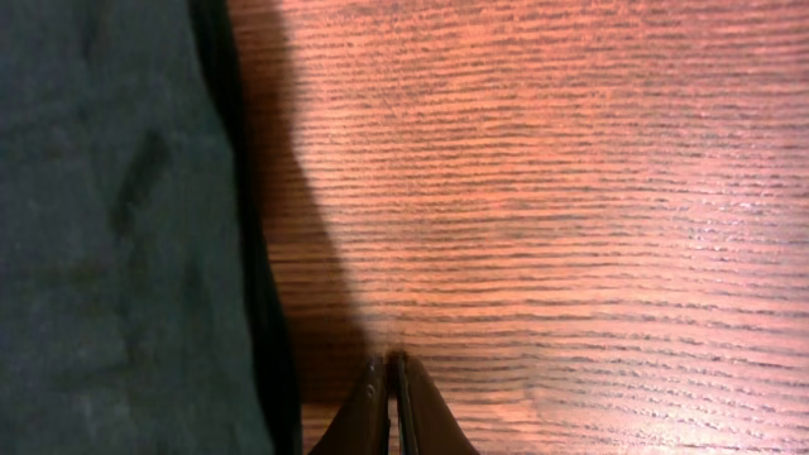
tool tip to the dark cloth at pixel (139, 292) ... 6.9 centimetres.
